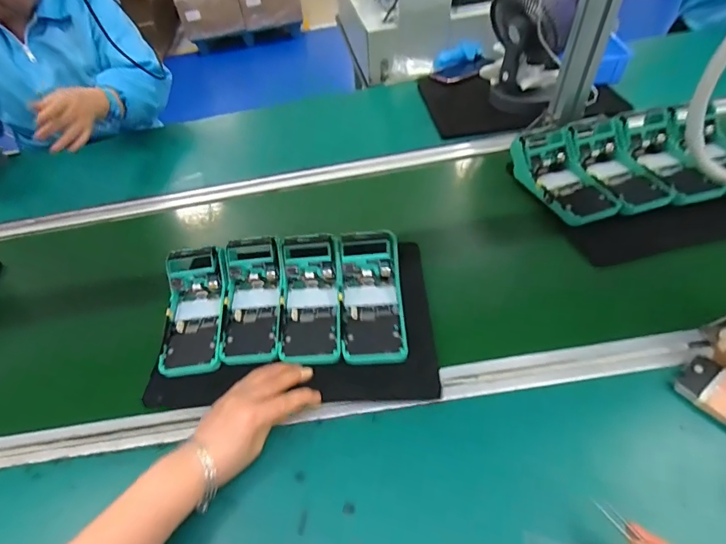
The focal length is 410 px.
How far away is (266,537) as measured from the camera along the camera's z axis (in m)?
0.368

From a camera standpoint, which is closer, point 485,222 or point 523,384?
point 523,384

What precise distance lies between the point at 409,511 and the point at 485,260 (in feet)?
1.551

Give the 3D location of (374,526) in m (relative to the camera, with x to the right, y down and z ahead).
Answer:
(0.009, 0.242, 0.392)

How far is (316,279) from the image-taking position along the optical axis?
21.73 inches

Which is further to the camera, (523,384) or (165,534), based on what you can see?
(523,384)

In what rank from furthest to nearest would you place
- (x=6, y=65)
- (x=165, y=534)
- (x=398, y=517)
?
1. (x=6, y=65)
2. (x=398, y=517)
3. (x=165, y=534)

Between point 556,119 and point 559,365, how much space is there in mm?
475

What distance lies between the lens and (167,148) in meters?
0.941

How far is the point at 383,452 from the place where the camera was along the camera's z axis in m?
0.427

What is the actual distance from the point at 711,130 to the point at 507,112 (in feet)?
0.981

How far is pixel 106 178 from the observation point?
2.936 ft

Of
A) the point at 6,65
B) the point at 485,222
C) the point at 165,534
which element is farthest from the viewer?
the point at 6,65

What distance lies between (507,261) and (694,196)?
25.3 cm

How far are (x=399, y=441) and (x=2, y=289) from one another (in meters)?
0.675

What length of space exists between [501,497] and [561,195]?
1.435ft

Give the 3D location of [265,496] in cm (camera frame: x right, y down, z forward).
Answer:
(-9.5, 21.7, 38.7)

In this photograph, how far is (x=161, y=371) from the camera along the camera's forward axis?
1.515ft

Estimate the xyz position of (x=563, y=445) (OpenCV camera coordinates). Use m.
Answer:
(0.196, 0.173, 0.431)

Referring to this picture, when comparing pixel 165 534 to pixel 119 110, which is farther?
pixel 119 110

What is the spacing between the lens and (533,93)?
0.793m

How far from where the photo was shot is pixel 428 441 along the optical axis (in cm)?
43.6

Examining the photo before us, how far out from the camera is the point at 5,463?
40.5 cm
